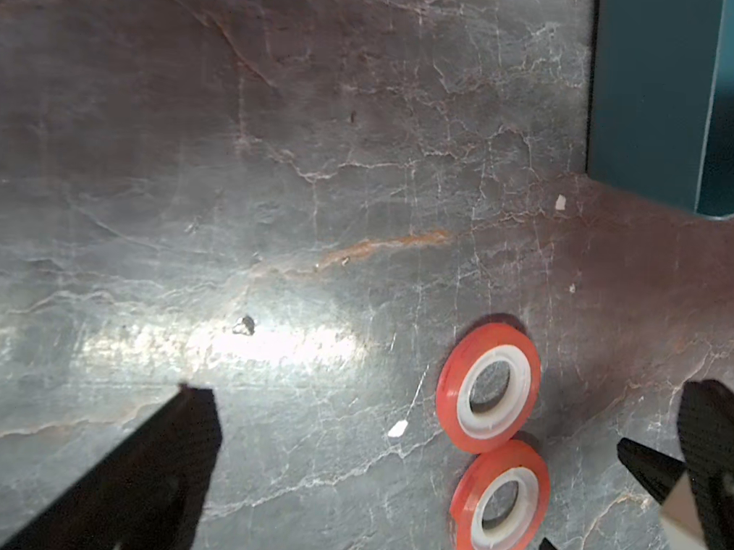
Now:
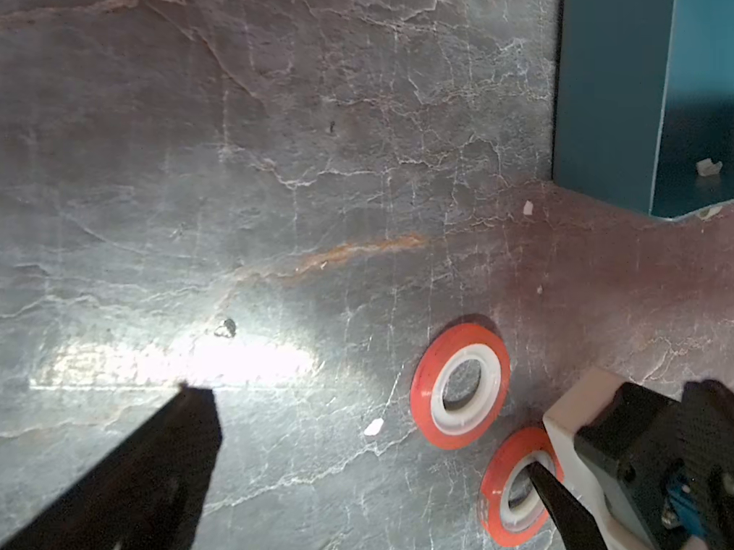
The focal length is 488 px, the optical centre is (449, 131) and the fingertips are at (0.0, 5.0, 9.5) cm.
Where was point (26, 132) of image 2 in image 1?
[36, 122]
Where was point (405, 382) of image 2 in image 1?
[430, 383]
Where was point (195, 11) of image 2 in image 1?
out of view
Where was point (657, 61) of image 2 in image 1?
[706, 45]
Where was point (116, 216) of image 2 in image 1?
[129, 210]
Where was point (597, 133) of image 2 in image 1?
[637, 123]
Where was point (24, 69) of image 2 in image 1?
[33, 56]
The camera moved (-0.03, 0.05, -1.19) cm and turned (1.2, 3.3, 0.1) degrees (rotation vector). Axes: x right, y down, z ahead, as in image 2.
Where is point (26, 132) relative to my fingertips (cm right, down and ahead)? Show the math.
Match in image 1: (36, 122)
Lens distortion: small
With the camera's turn undone = (36, 122) rotated by (-1.2, -3.3, -0.1) degrees = (-15, 133)
Disparity in x = -15 - 26 = -41 px
Pixels from centre = -15 - 449 = -464 px
Depth = (focal length * move right - pixels from centre * move ahead) / disparity = (488 * (-0.03) - (-464) * (-1.19)) / (-41) = (-14.64 - 552.16) / (-41) = -566.8 / (-41) = 13.8 cm
Right of the camera = (x - centre x) * depth / focal length = (26 - 449) * 13.8 / 488 = -12.0 cm
Down from the camera = (y - centre y) * depth / focal length = (132 - 131) * 13.8 / 488 = 0.0 cm
From the fingertips = (right, down, depth) - fingertips = (-12.0, 0.0, 13.8) - (0.0, 5.0, 9.5) = (-12.0, -5.0, 4.3) cm
Between the fingers? no
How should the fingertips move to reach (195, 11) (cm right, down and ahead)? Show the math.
Match in image 1: out of view, so can't triangulate
Estimated depth ~ 15.7 cm
Right of the camera ~ -8.2 cm
Down from the camera ~ -3.6 cm
From the fingertips = (right, down, depth) - fingertips = (-8.2, -3.6, 15.7) - (0.0, 5.0, 9.5) = (-8.2, -8.6, 6.2) cm
Between the fingers? no
